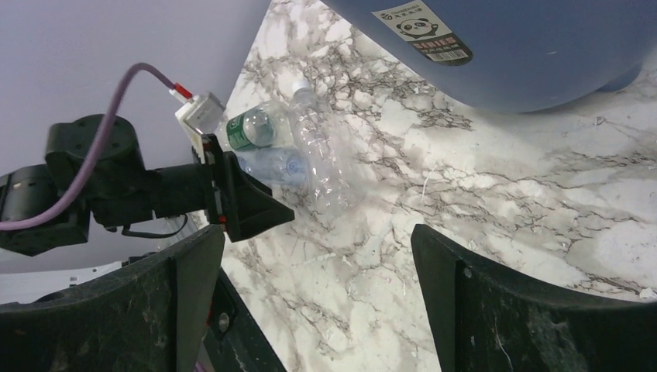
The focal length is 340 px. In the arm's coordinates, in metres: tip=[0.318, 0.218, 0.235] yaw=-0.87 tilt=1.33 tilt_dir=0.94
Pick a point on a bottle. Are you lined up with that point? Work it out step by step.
Bottle: at (274, 164)
Where the gripper would land, going straight down: (489, 269)
Gap right in the picture ≈ -0.270 m
Gap up in the picture ≈ 0.175 m
Picture right, in the arm's axes = (cos(yaw), sin(yaw)) = (cos(-0.87), sin(-0.87)) = (0.645, -0.764)
Picture up, in the arm's axes = (-sin(yaw), cos(yaw)) = (0.764, 0.645)
Move = gap right · picture right + gap up · picture up = -0.270 · (0.645, -0.764) + 0.175 · (0.764, 0.645) = (-0.040, 0.319) m
Goal = tip + move = (0.318, 0.218) + (-0.040, 0.319) = (0.278, 0.537) m
Distance to move = √((-0.040)² + 0.319²) = 0.321 m
Lined up (within 0.02 m)? 0.321 ≥ 0.02, so no
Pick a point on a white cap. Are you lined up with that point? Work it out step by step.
White cap: at (302, 84)
Where the gripper would land, going straight down: (489, 269)
Gap right in the picture ≈ -0.240 m
Gap up in the picture ≈ 0.317 m
Picture right, in the arm's axes = (cos(yaw), sin(yaw)) = (cos(-0.87), sin(-0.87)) = (0.645, -0.764)
Picture up, in the arm's axes = (-sin(yaw), cos(yaw)) = (0.764, 0.645)
Move = gap right · picture right + gap up · picture up = -0.240 · (0.645, -0.764) + 0.317 · (0.764, 0.645) = (0.087, 0.388) m
Goal = tip + move = (0.318, 0.218) + (0.087, 0.388) = (0.405, 0.606) m
Distance to move = √(0.087² + 0.388²) = 0.398 m
Lined up (within 0.02 m)? 0.398 ≥ 0.02, so no
